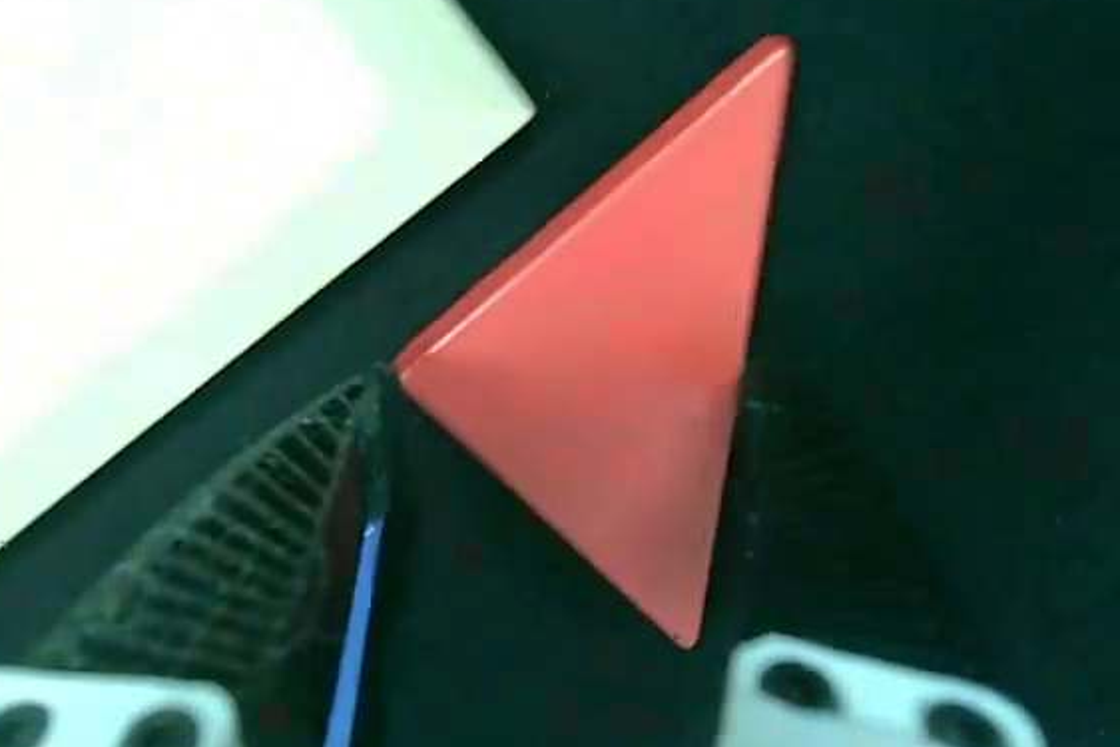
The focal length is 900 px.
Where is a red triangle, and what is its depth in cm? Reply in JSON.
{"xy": [586, 369], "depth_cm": 13.3}
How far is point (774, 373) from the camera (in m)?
0.132
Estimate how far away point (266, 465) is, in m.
0.107
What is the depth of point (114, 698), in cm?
7.5
